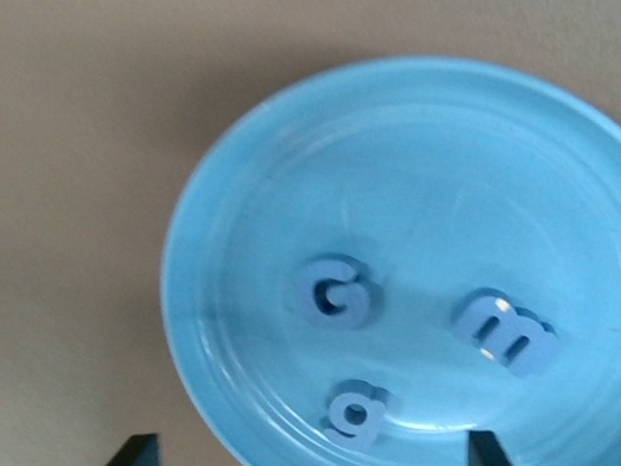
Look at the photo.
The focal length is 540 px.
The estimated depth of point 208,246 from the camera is twenty-one centimetres.
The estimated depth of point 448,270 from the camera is twenty centimetres.
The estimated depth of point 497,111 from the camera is seventeen centimetres.
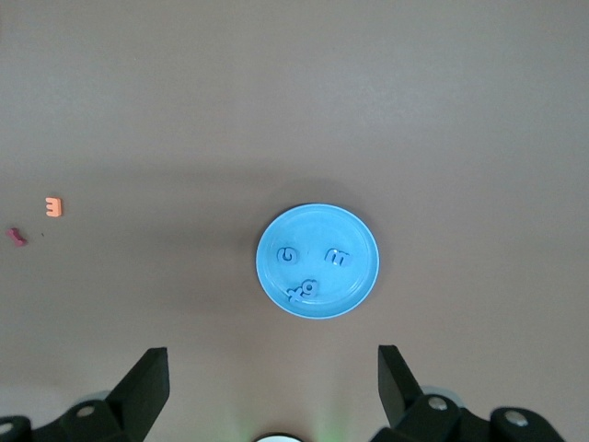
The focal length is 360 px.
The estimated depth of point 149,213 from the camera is fifty-nine centimetres.
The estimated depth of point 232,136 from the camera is fifty-five centimetres.
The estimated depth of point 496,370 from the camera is sixty-four centimetres.
